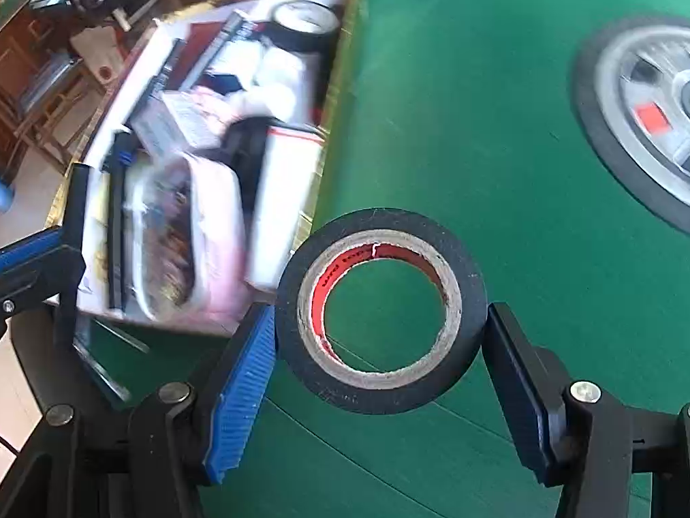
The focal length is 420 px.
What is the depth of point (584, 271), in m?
0.204
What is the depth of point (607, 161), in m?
0.234
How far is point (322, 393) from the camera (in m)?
0.105
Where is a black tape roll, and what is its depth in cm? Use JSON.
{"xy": [368, 234], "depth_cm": 12.5}
